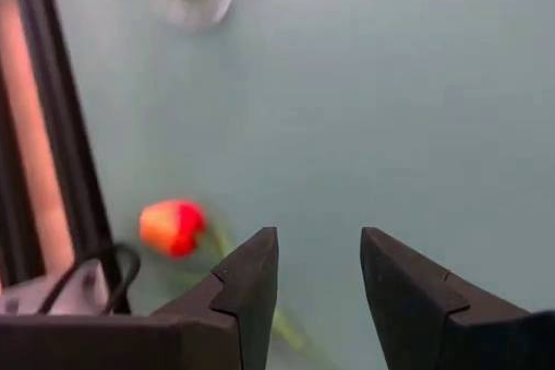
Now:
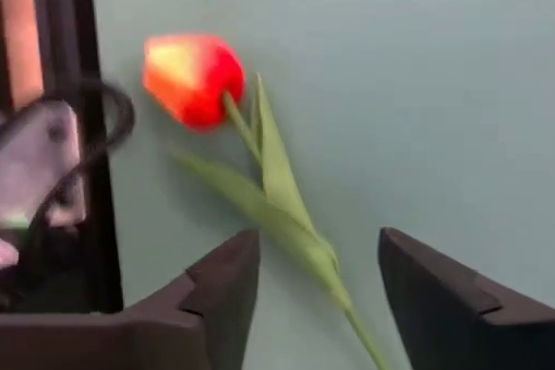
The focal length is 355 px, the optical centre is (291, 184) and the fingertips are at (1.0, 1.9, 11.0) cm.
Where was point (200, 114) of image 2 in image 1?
[180, 247]
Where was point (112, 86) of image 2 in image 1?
[121, 243]
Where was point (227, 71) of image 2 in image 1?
[193, 220]
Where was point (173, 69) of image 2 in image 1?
[159, 224]
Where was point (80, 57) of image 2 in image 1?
[96, 230]
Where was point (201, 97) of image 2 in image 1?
[179, 238]
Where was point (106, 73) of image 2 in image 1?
[115, 237]
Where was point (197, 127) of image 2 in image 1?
[180, 255]
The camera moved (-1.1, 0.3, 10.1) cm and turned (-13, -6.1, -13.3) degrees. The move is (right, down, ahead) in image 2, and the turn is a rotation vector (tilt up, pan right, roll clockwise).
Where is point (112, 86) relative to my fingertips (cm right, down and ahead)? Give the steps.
Match in image 1: (121, 243)
Lens distortion: small
Without the rotation = (121, 243) rotated by (13, 6.1, 13.3) degrees = (166, 127)
Parallax in x = 166 - 112 = 54 px
Pixels from centre = 166 - 291 = -125 px
Depth = (focal length × move right - pixels from centre × move ahead) / parallax = (355 × (-1.1) - (-125) × 10.1) / 54 = (-390.5 - (-1262.5)) / 54 = 872 / 54 = 16.1 cm
Right of the camera = (x - centre x) × depth / focal length = (112 - 291) × 16.1 / 355 = -8.1 cm
Down from the camera = (y - centre y) × depth / focal length = (86 - 184) × 16.1 / 355 = -4.4 cm
From the fingertips = (right, down, depth) - fingertips = (-8.1, -4.4, 16.1) - (1.0, 1.9, 11.0) = (-9.1, -6.3, 5.1) cm
Between the fingers? no
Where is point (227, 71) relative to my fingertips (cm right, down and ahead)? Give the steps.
Match in image 1: (193, 220)
Lens distortion: small
Without the rotation = (193, 220) rotated by (13, 6.1, 13.3) degrees = (236, 121)
Parallax in y = 121 - 71 = 50 px
Pixels from centre = 121 - 184 = -63 px
Depth = (focal length × move down - pixels from centre × move ahead) / parallax = (355 × 0.3 - (-63) × 10.1) / 50 = (106.5 - (-636.3)) / 50 = 742.8 / 50 = 14.9 cm
Right of the camera = (x - centre x) × depth / focal length = (227 - 291) × 14.9 / 355 = -2.7 cm
Down from the camera = (y - centre y) × depth / focal length = (71 - 184) × 14.9 / 355 = -4.7 cm
From the fingertips = (right, down, depth) - fingertips = (-2.7, -4.7, 14.9) - (1.0, 1.9, 11.0) = (-3.7, -6.6, 3.9) cm
Between the fingers? no
